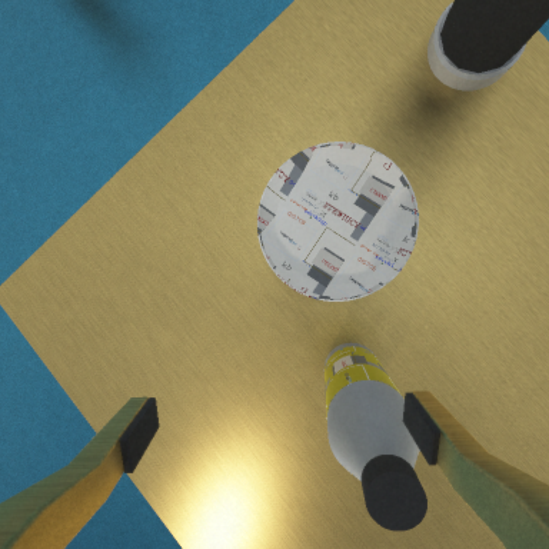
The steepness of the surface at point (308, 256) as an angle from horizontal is 0 deg.
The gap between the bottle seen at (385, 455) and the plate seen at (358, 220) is 2.0in.
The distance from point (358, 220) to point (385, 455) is 8.8in.
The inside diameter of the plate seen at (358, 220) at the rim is 6.6in.
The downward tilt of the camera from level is 81 deg.
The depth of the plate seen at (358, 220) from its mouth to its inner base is 0.6in.
